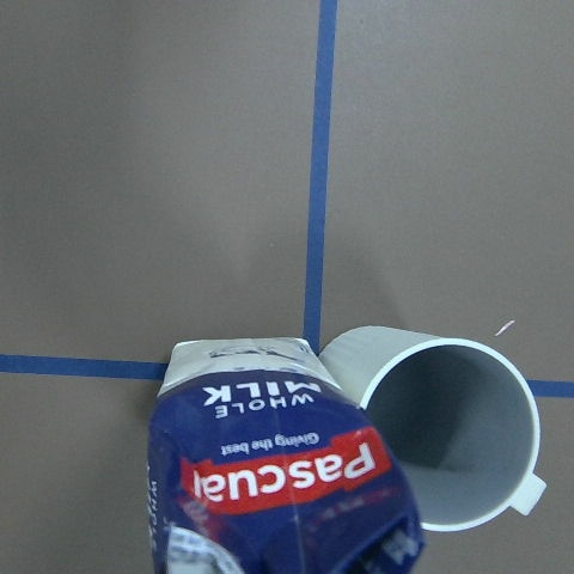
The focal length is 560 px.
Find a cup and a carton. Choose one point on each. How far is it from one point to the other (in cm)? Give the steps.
Cup: pixel (446, 429), depth ≈ 31.0 cm
Carton: pixel (276, 477), depth ≈ 15.8 cm
Gap across the image ≈ 11.0 cm
Depth gap = 31.0 - 15.8 = 15.2 cm
Total distance = sqrt(gap across the image^2 + depth gap^2) = sqrt(11.0^2 + 15.2^2) = 18.8 cm
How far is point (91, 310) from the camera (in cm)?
31.8
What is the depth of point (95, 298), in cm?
31.8
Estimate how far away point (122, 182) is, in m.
0.32
